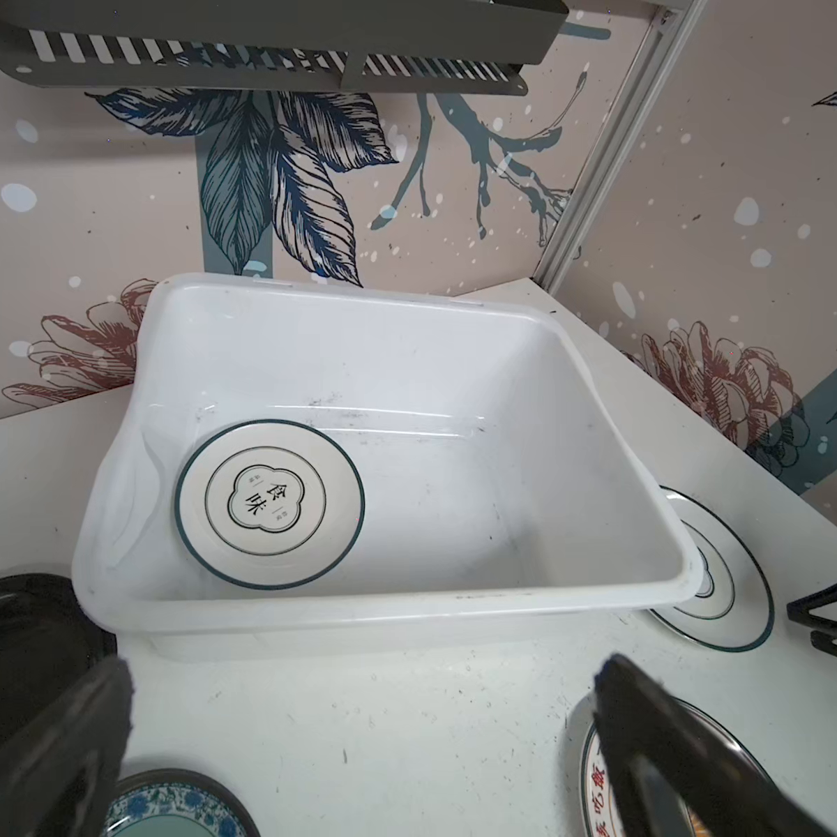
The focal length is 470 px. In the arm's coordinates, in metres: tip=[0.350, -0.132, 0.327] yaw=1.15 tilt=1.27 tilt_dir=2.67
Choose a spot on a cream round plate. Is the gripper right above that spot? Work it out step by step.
Cream round plate: at (269, 495)
Spot straight below the gripper: below the image
Gap right in the image ≈ -0.041 m
Gap up in the image ≈ 0.252 m
Image right, in the arm's axes = (cos(yaw), sin(yaw)) = (cos(1.15), sin(1.15)) = (0.408, 0.913)
Image up, in the arm's axes = (-sin(yaw), cos(yaw)) = (-0.913, 0.408)
Move = gap right * image right + gap up * image up = -0.041 * (0.408, 0.913) + 0.252 * (-0.913, 0.408) = (-0.247, 0.065) m
Target = tip + move = (0.350, -0.132) + (-0.247, 0.065) = (0.103, -0.067) m
Length of the move = sqrt((-0.247)^2 + 0.065^2) = 0.255 m
Lined up (within 0.02 m)? 0.255 >= 0.02, so no
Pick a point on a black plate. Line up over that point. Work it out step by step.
Black plate: at (9, 643)
Spot straight below the gripper: below the image
Gap right in the image ≈ -0.213 m
Gap up in the image ≈ 0.109 m
Image right, in the arm's axes = (cos(yaw), sin(yaw)) = (cos(1.15), sin(1.15)) = (0.408, 0.913)
Image up, in the arm's axes = (-sin(yaw), cos(yaw)) = (-0.913, 0.408)
Move = gap right * image right + gap up * image up = -0.213 * (0.408, 0.913) + 0.109 * (-0.913, 0.408) = (-0.186, -0.150) m
Target = tip + move = (0.350, -0.132) + (-0.186, -0.150) = (0.164, -0.282) m
Length of the move = sqrt((-0.186)^2 + (-0.150)^2) = 0.239 m
Lined up to begin with (within 0.02 m)? 0.239 >= 0.02, so no
